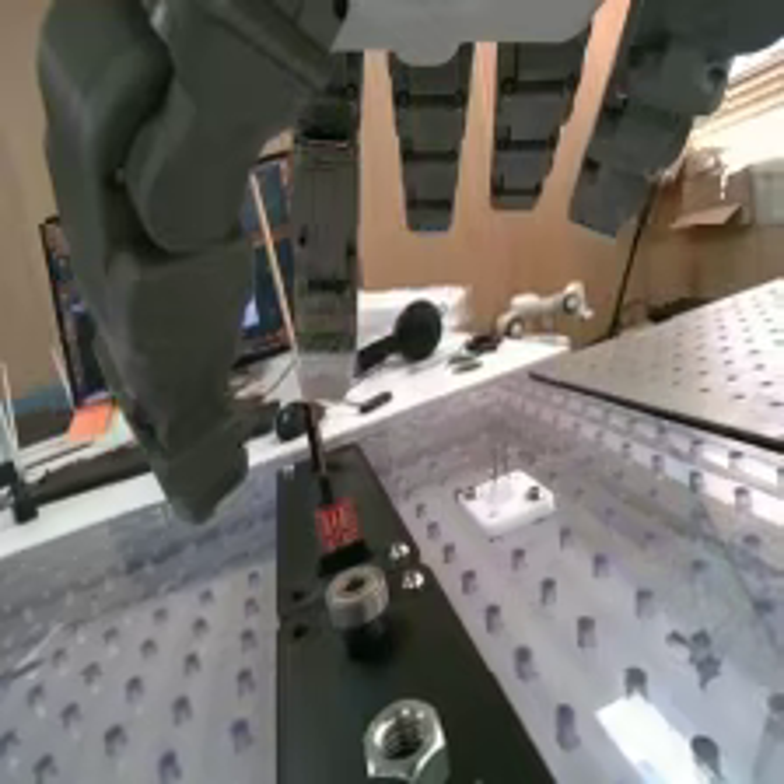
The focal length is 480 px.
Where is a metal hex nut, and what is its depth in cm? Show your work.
Pixel: (407, 740)
Endpoints: (365, 742), (446, 742)
Size in pixels = 446 − 365 = 81 px
Physical size ≈ 2.0 cm
Depth = focal length × physical size / size in pixels = 480 × 2.0 / 81 = 11.9 cm
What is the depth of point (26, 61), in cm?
227.3
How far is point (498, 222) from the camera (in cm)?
272.2
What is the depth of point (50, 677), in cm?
22.6
